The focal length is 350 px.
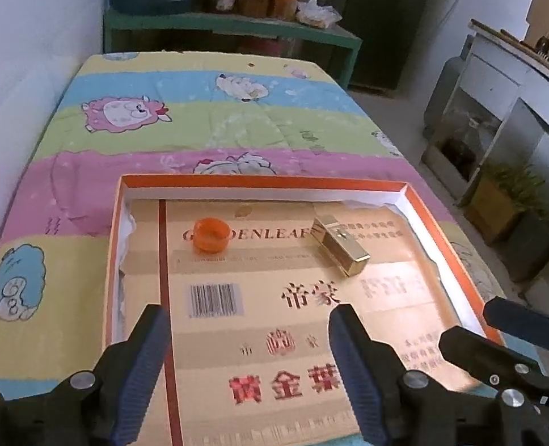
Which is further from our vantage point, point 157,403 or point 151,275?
point 151,275

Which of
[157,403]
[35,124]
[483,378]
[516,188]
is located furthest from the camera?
[516,188]

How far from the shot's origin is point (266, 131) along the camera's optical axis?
442 mm

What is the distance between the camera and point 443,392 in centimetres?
7.1

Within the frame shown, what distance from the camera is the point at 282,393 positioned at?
0.209 metres

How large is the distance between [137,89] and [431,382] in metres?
0.523

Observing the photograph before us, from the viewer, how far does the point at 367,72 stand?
2.092m

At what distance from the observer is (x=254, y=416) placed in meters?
0.194

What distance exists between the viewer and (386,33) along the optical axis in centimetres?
190.6

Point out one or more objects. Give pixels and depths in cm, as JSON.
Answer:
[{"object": "gold box", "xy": [340, 244], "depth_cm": 29.3}, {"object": "flattened printed carton", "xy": [283, 307], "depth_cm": 25.6}, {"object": "orange cap", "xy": [210, 233], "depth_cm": 28.5}, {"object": "shallow orange-rimmed tray", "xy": [254, 181], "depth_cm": 32.0}]

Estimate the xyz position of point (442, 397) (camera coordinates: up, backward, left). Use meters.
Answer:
(-0.042, -0.070, -0.041)

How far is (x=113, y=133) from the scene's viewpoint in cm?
37.6

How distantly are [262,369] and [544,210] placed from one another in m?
1.351

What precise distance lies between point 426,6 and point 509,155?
1.346 meters

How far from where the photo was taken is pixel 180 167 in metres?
0.354

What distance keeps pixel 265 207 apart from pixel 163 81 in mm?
319

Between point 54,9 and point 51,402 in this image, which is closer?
point 51,402

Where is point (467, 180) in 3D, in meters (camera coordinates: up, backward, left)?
(0.185, -1.363, -0.855)
